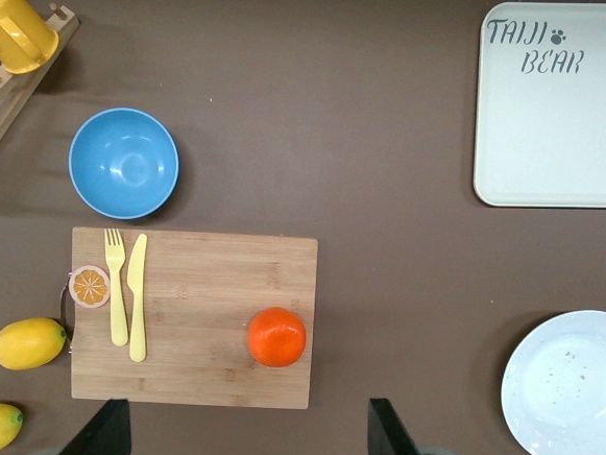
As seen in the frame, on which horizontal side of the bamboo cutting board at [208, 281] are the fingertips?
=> Right
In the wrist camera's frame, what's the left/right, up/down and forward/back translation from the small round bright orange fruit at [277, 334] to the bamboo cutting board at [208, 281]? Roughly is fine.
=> 9cm left, then 6cm up, then 6cm forward
